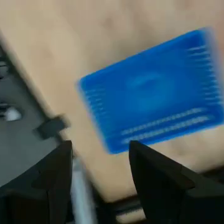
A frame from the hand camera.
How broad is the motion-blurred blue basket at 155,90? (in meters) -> 0.157 m
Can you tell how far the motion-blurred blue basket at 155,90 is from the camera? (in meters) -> 0.291 m
